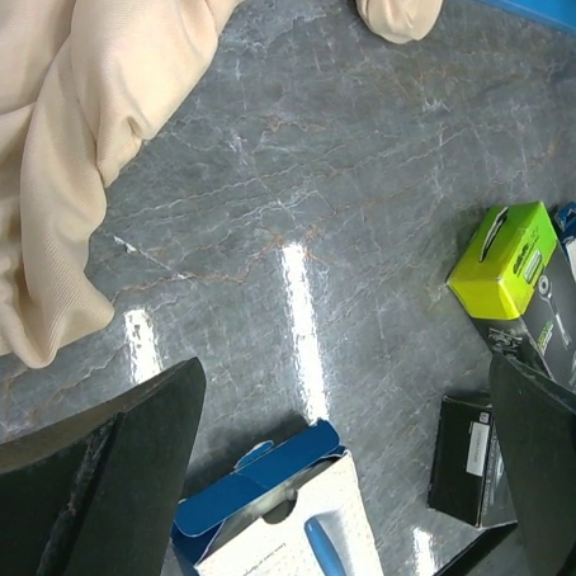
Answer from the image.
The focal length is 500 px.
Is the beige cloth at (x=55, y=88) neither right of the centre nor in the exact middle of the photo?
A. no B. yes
B.
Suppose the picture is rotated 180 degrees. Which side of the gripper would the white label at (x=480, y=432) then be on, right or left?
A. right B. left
B.
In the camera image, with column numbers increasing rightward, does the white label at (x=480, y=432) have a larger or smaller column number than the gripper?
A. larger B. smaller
A.
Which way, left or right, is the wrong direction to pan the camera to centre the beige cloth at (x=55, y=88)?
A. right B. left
A.
